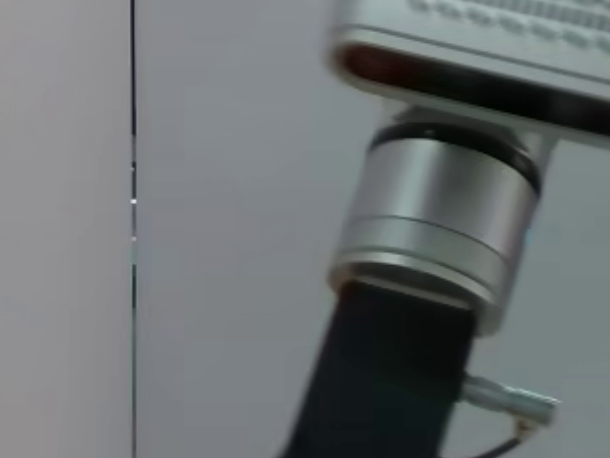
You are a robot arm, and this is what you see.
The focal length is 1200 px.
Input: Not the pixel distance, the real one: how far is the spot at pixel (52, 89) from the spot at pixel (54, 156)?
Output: 46 millimeters
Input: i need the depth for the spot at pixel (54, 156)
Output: 825 millimeters
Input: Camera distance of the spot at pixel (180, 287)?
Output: 897 millimeters
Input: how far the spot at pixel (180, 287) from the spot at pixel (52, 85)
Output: 175 millimeters
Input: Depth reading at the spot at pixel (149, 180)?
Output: 918 millimeters
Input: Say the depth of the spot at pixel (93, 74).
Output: 882 millimeters
